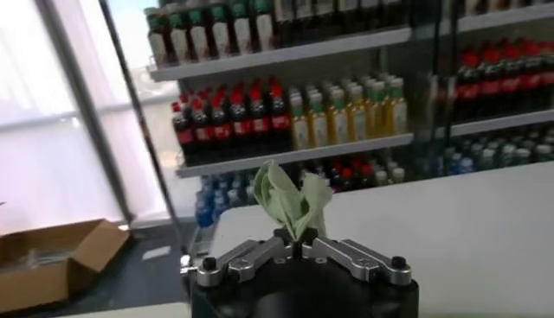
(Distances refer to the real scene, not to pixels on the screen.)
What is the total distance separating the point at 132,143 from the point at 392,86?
1426mm

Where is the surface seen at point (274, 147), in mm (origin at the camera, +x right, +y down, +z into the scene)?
(-17, -51, 1028)

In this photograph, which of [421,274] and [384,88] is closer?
[421,274]

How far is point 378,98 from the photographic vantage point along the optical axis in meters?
0.98

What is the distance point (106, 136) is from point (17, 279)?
81.6cm

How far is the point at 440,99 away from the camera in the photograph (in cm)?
89.4

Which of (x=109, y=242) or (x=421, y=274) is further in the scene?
(x=109, y=242)

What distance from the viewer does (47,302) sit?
1438 mm

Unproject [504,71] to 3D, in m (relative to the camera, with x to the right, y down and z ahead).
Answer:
(0.755, -0.303, 0.945)

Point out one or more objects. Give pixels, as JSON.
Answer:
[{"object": "pinched green fabric", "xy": [293, 200]}]

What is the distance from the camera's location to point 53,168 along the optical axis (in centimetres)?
160.4

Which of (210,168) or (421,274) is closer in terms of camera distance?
(421,274)

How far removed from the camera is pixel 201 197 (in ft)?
3.81

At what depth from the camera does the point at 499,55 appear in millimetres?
953

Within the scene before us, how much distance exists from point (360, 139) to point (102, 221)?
163.0cm

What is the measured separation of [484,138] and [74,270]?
2088 mm

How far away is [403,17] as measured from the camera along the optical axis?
88.6 cm

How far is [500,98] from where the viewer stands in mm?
979
